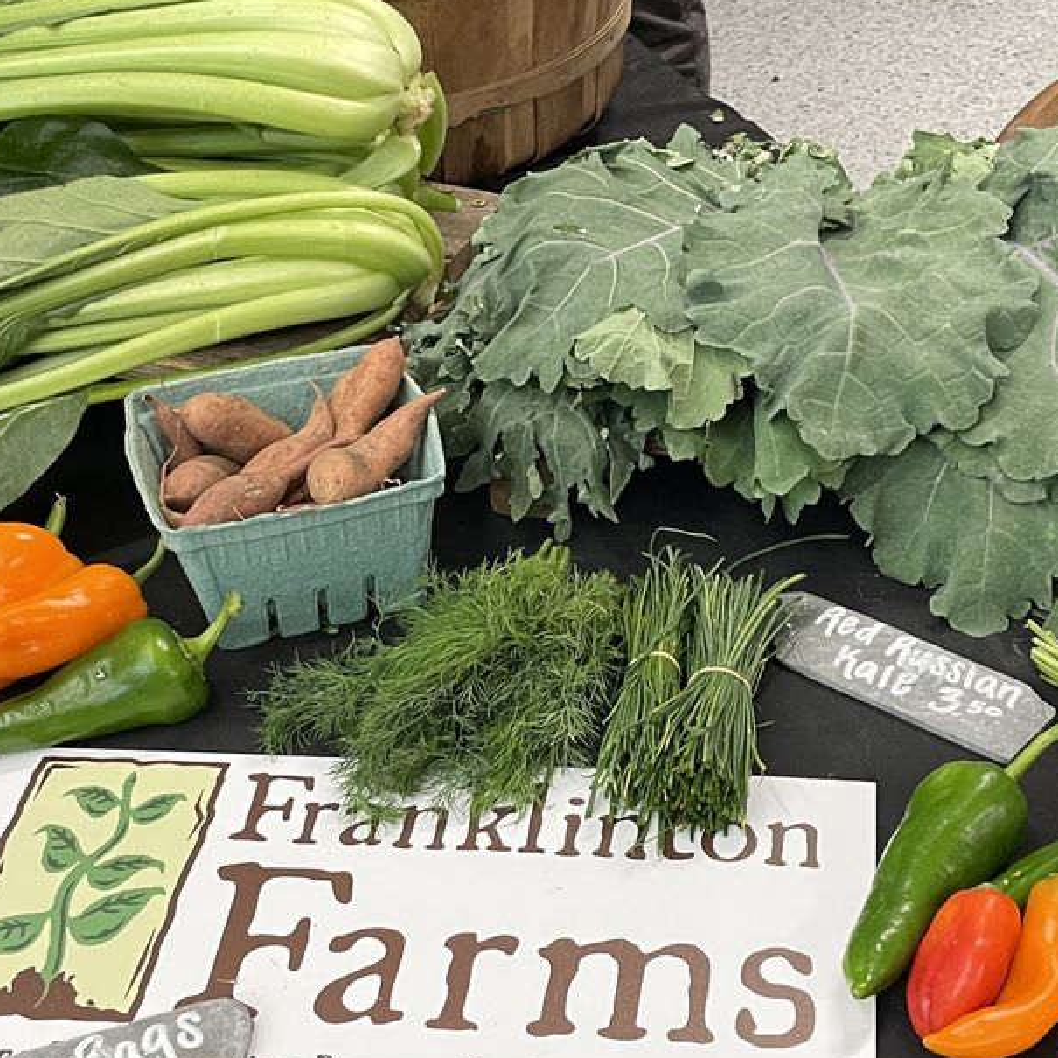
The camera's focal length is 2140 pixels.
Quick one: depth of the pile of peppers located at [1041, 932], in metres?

Approximately 0.832 metres.

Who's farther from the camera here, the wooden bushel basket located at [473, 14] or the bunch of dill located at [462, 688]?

The wooden bushel basket, I'd say.

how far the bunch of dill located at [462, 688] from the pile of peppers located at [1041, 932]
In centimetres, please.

About 27.4 centimetres, straight-line.

